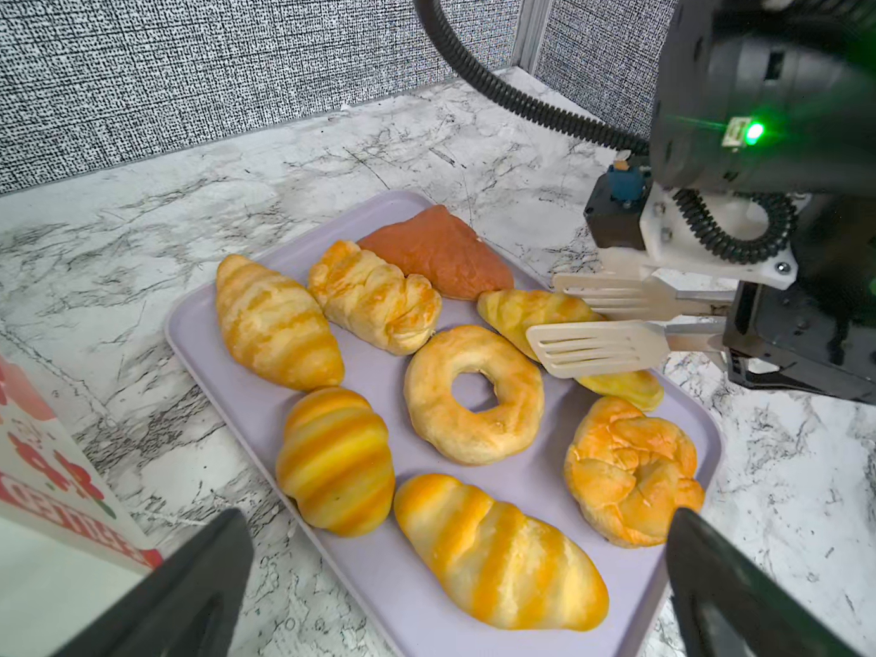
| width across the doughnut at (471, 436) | 10 centimeters |
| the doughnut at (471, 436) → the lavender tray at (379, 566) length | 9 centimeters |
